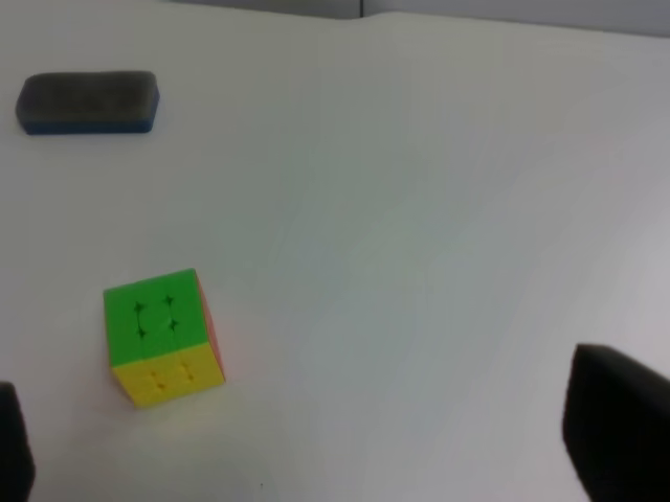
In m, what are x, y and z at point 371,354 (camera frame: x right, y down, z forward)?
(0.019, 0.057, 0.408)

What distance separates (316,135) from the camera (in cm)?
53.1

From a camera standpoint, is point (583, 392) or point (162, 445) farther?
point (162, 445)

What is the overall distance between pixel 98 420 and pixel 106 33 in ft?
1.323

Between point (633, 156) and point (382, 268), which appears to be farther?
point (633, 156)

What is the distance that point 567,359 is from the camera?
40.3 cm

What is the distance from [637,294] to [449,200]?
14.4 cm

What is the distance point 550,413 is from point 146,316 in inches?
9.50

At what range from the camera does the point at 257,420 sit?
383mm

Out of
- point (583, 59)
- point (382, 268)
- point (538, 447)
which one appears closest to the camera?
point (538, 447)

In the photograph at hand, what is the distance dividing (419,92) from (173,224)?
243 millimetres

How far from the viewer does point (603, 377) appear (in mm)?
105

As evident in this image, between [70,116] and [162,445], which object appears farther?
[70,116]

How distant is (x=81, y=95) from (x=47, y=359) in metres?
0.247

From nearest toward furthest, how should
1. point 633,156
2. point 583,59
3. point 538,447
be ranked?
point 538,447 → point 633,156 → point 583,59

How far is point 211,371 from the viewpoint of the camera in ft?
1.231

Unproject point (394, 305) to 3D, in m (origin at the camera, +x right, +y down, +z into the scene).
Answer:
(0.035, 0.028, 0.429)

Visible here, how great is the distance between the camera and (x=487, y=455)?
1.210 feet

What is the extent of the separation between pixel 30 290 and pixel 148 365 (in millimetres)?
147

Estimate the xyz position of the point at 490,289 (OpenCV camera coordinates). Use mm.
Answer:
(101, 17, 436)

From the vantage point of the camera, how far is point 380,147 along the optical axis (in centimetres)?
52.1

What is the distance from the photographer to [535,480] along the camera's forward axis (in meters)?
0.360

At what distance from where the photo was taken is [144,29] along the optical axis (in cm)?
62.7
